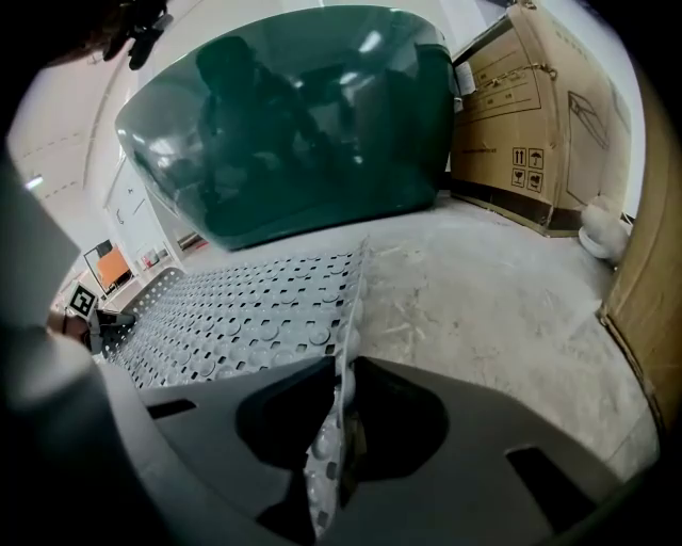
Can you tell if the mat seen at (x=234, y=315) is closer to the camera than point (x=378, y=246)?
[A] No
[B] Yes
[B] Yes
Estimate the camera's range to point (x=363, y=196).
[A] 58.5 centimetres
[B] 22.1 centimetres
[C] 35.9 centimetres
[C] 35.9 centimetres
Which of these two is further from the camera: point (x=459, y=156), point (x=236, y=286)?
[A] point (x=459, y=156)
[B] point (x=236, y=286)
[A] point (x=459, y=156)
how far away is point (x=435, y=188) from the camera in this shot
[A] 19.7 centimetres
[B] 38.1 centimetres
[B] 38.1 centimetres
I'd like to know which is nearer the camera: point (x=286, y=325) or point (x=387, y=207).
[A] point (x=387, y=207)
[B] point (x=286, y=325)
[B] point (x=286, y=325)
